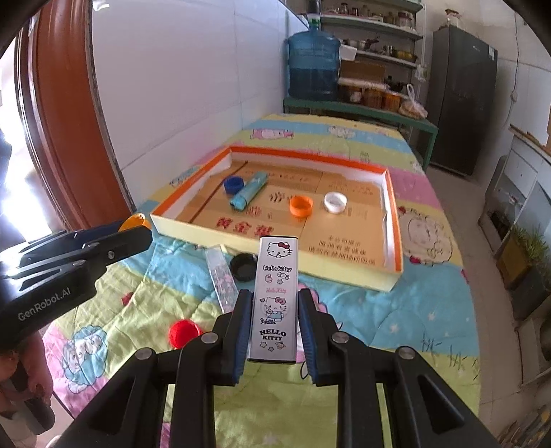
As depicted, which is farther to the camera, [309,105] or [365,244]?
[309,105]

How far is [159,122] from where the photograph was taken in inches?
12.94

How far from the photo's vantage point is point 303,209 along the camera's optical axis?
0.301 metres

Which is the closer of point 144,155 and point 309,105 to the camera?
point 144,155

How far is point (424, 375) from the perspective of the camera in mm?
48

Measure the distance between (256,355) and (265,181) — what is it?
0.908ft

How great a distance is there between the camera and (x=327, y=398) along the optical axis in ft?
0.427

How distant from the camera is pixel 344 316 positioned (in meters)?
0.186

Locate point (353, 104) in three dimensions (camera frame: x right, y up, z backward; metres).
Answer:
(0.401, 0.627, -0.973)

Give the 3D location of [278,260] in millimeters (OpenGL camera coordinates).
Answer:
(2, -22, -132)

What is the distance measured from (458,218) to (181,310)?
1635mm

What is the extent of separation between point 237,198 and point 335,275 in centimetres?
17.1

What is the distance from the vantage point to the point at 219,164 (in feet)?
1.285

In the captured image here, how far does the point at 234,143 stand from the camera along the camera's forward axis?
52.0 cm

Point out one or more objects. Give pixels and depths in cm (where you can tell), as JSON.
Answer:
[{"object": "box", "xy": [350, 275], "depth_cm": 20.4}, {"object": "black cap", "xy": [243, 267], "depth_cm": 22.4}, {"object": "white Hello Kitty tin", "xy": [276, 300], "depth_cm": 11.6}, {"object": "clear patterned tube", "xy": [221, 280]}, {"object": "cartoon quilt", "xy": [404, 322], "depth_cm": 17.6}, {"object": "red cap", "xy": [184, 332], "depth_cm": 17.1}]

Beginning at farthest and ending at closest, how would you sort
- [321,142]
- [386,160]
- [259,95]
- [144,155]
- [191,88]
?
[259,95]
[321,142]
[386,160]
[191,88]
[144,155]

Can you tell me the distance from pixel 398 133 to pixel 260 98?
1.712 feet

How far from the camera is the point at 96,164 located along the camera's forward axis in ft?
0.752
